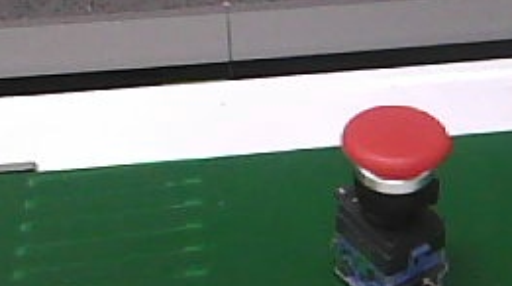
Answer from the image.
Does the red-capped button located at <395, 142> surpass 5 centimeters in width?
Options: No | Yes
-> No
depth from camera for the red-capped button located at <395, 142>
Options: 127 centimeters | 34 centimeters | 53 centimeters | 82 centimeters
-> 34 centimeters
